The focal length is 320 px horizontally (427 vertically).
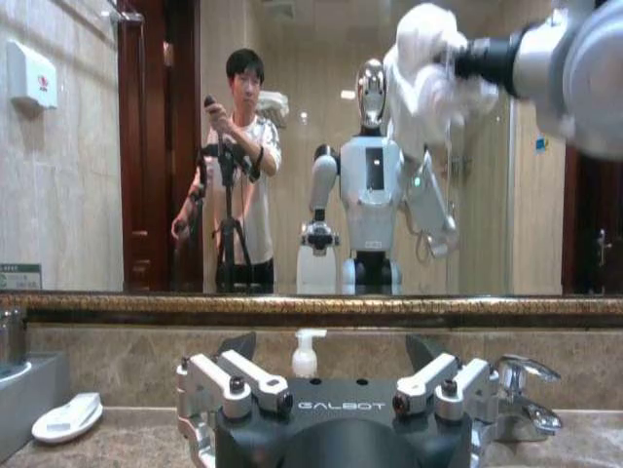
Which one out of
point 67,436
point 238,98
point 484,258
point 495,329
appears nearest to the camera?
point 67,436

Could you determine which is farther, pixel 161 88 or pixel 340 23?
pixel 340 23

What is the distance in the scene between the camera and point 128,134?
1.285 metres

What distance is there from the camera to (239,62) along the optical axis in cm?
166.3

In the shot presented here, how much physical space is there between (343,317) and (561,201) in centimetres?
190.3

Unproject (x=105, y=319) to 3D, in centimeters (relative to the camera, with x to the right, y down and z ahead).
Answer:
(-43.2, 12.9, 64.5)

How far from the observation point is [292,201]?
316.8cm

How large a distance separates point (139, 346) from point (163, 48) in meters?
1.738

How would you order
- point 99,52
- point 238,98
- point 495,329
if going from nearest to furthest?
point 495,329 < point 99,52 < point 238,98

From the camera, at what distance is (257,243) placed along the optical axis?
1777 mm

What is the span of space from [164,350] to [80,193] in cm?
67.4

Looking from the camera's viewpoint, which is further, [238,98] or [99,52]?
[238,98]

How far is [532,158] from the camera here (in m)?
2.103

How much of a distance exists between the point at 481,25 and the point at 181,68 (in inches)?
99.37

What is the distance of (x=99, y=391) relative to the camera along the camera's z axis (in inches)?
25.66

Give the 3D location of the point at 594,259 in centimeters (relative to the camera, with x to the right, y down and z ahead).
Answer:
(157.1, 10.0, 175.0)

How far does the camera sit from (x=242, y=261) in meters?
1.727

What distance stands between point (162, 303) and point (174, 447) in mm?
206

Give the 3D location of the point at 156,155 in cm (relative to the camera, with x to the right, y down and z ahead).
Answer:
(-98.6, -37.7, 194.5)

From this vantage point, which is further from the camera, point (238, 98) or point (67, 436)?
point (238, 98)

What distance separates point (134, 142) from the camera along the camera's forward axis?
1.931 meters

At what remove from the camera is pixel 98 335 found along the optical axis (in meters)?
0.645

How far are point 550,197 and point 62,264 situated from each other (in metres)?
2.485
